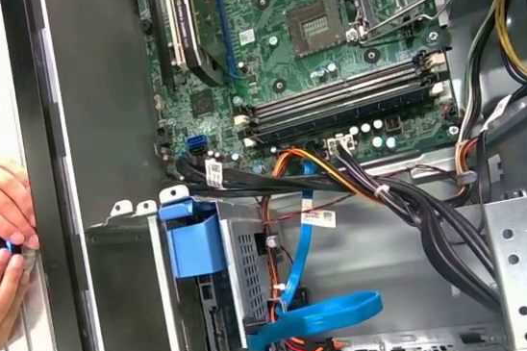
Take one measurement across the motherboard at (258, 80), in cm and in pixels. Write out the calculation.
True span ≈ 25.0 cm
Opposite edges: (152, 88), (447, 68)
Apparent span = √((447 − 152)² + (88 − 68)²) = 296 px
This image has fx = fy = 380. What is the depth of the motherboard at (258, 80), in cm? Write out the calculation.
Distance = focal length × true span / apparent span = 380 × 25.0 / 296 = 32.1 cm
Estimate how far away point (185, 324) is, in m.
0.21
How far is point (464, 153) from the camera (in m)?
0.26
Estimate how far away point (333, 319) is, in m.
0.20
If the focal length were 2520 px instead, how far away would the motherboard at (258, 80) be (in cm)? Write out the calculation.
Distance = focal length × true span / apparent span = 2520 × 25.0 / 296 = 212.8 cm
